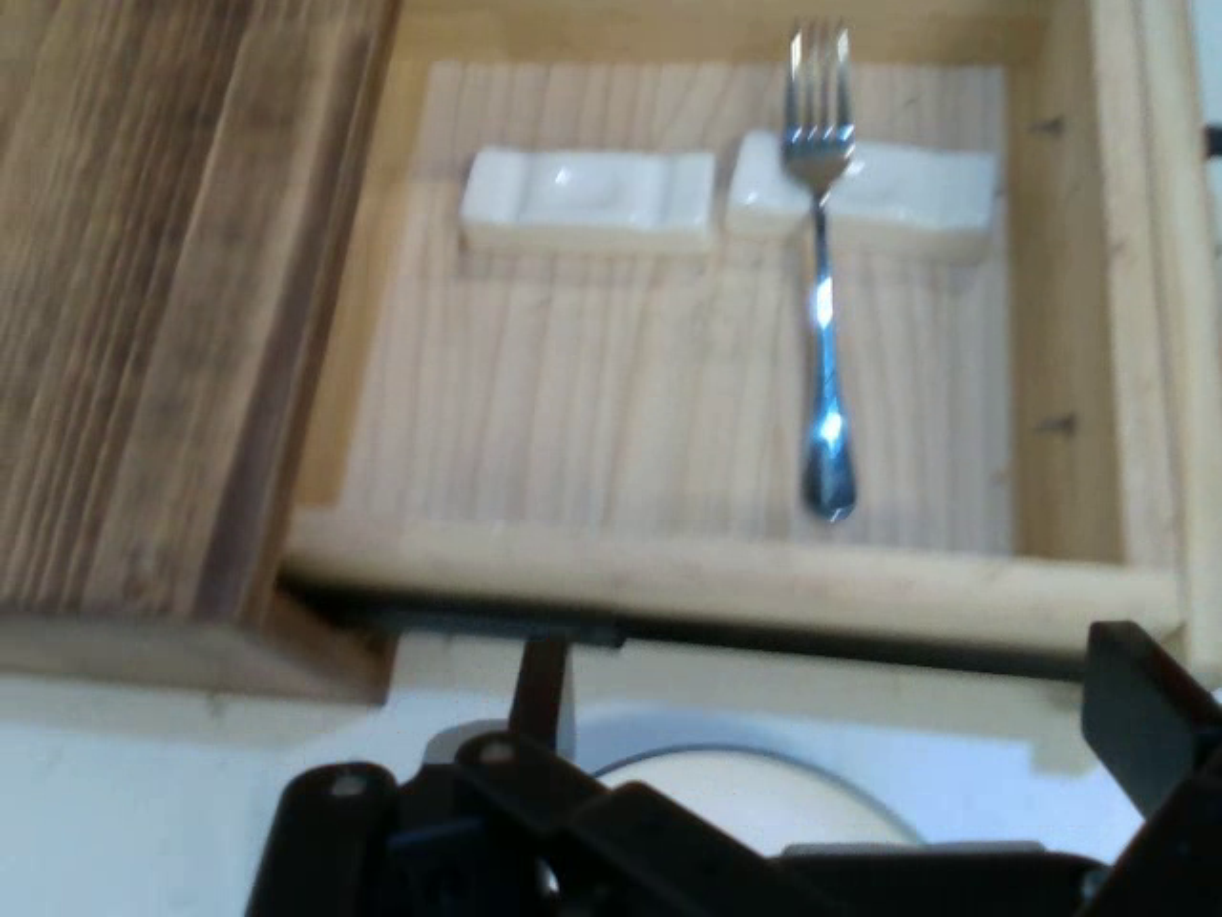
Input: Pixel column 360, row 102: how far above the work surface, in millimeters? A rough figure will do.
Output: 131 millimetres
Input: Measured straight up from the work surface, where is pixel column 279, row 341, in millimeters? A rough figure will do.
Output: 134 millimetres
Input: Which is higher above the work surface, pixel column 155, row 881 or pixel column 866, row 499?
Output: pixel column 866, row 499
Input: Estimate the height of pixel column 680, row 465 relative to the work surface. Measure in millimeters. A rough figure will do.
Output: 24 millimetres
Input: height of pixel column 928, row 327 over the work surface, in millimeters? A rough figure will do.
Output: 23 millimetres
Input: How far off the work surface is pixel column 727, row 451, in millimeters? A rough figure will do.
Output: 24 millimetres
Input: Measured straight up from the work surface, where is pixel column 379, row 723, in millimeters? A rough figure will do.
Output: 0 millimetres
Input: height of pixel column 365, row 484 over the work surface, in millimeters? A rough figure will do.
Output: 25 millimetres
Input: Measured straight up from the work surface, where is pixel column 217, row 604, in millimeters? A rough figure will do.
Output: 133 millimetres
